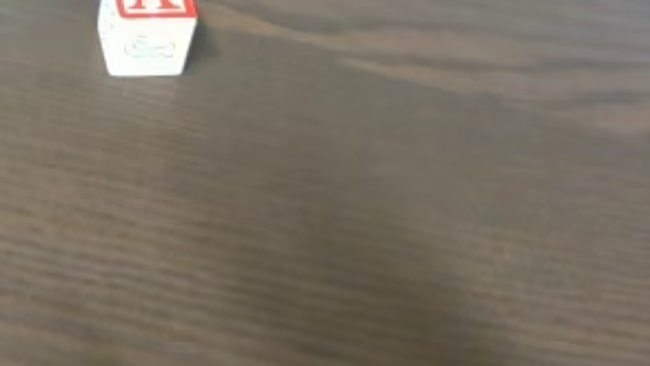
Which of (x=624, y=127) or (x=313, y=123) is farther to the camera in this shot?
(x=624, y=127)

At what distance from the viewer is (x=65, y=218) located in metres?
0.224

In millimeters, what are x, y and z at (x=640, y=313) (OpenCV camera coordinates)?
(111, 47, 290)

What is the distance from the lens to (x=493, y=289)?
0.272 metres

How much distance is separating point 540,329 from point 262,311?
0.326 feet

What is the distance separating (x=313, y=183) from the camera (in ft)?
0.887

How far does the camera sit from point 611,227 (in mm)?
312

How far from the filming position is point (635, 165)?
0.339 metres

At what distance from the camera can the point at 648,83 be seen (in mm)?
379

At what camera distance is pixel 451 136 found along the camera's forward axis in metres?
0.311

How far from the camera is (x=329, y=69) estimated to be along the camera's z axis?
1.013 feet

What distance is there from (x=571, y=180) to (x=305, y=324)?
14.2cm

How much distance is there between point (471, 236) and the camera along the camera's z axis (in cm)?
28.3

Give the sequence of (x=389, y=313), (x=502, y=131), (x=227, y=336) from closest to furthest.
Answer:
(x=227, y=336) → (x=389, y=313) → (x=502, y=131)

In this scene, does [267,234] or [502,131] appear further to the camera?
[502,131]

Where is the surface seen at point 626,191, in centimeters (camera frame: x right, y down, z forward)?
(12.0, 0.3, 32.8)

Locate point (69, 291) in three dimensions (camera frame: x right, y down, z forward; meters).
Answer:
(-0.077, 0.033, 0.210)

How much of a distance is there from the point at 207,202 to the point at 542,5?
0.226 m

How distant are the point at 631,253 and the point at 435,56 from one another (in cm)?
11.1

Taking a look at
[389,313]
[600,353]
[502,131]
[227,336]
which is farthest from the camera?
[502,131]

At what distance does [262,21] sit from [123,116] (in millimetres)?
86

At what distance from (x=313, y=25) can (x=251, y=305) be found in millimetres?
143

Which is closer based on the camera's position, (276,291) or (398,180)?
(276,291)
